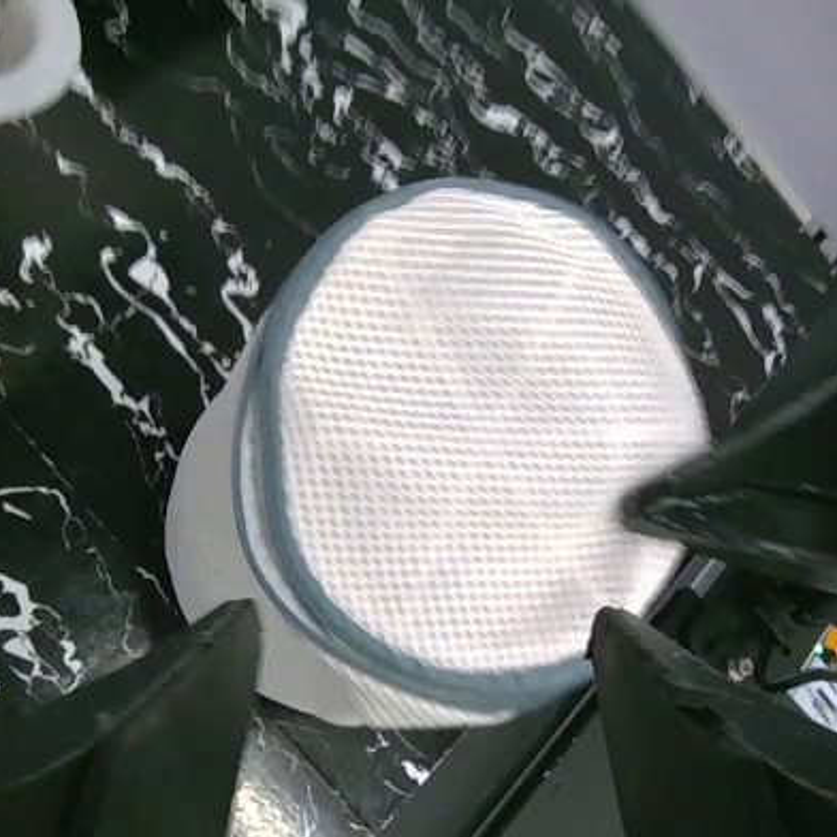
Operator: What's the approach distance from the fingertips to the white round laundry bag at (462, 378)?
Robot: 11.5 centimetres.
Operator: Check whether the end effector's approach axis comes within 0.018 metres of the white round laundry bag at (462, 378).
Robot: No.
